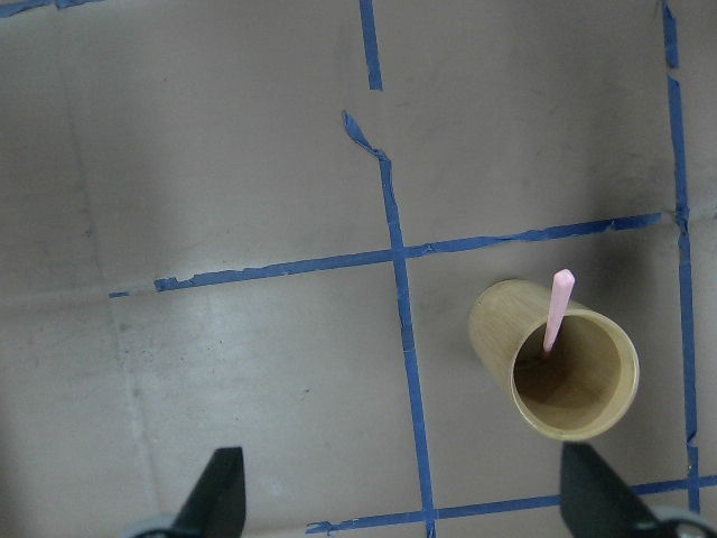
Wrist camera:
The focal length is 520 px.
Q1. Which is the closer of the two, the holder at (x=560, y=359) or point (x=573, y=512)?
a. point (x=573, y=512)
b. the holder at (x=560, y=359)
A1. a

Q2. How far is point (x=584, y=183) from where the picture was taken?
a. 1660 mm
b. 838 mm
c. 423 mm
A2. c

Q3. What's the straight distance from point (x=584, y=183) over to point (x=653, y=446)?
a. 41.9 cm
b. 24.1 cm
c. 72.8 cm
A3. b

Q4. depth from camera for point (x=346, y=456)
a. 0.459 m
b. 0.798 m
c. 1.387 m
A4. a

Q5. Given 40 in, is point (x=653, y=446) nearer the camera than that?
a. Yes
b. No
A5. a

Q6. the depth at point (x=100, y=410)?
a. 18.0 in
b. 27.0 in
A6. a

